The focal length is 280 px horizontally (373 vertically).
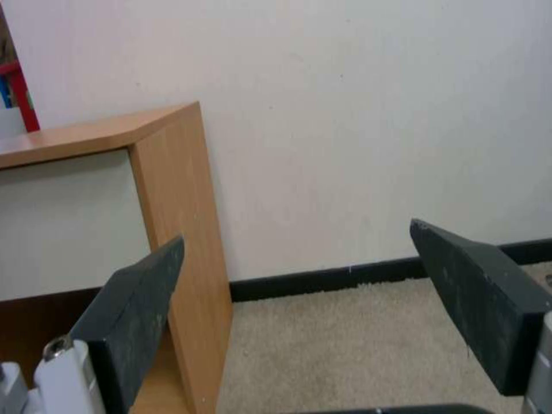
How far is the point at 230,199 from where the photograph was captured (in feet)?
2.544

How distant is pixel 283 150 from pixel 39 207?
50.9cm

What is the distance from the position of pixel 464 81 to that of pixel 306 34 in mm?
408

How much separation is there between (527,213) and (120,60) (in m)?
1.143

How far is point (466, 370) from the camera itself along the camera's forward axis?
1.959 ft

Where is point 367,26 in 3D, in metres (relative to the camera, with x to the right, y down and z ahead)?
(0.215, -0.322, 0.659)

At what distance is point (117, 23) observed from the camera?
644mm

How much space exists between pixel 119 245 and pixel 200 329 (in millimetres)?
202

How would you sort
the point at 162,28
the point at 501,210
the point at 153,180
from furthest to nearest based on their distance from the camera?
1. the point at 501,210
2. the point at 162,28
3. the point at 153,180

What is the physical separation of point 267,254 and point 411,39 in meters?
0.560

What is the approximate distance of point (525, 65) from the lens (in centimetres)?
68.8

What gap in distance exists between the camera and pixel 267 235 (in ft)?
2.664

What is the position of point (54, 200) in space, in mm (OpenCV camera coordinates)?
(-311, -8, 390)

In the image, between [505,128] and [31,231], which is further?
[505,128]

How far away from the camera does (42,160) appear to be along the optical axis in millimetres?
370

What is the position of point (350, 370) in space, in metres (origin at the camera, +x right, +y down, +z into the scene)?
(0.169, 0.277, 0.636)

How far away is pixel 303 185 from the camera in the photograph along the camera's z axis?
2.522 feet

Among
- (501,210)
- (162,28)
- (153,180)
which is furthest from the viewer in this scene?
(501,210)

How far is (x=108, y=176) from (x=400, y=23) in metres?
0.661

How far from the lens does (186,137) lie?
553mm

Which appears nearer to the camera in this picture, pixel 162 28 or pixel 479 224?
pixel 162 28

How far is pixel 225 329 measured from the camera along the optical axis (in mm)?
716
